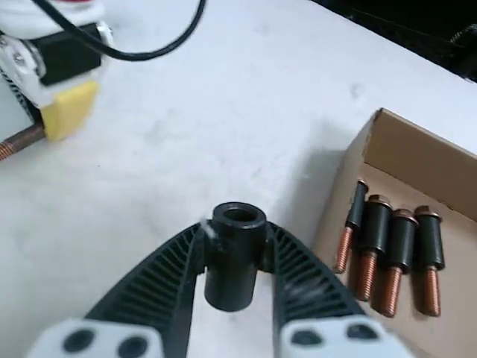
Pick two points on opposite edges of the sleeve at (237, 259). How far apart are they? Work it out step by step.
True size ≈ 4.2 cm
Endpoints: (232, 202), (242, 308)
Apparent size = √((242 − 232)² + (308 − 202)²) = 106 px
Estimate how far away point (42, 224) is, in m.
0.19
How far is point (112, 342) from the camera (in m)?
0.07
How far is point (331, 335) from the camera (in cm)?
7.4
